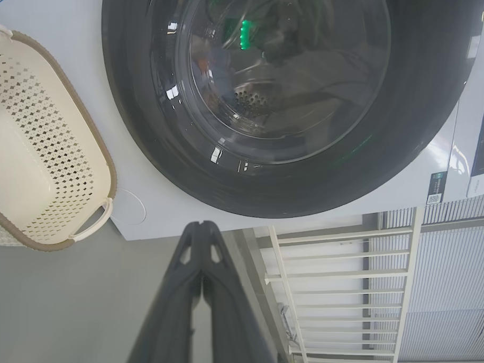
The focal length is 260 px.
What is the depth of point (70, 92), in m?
0.424
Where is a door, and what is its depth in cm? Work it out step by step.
Location: (420, 130)
Edge pixels: (118, 108), (453, 108)
Size in the image = 453 - 118 = 335 px
Real size ≈ 44.2 cm
Distance = focal length * real size / size in the image = 260 * 44.2 / 335 = 34.3 cm
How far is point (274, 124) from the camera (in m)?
0.436
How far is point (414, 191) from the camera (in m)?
0.415
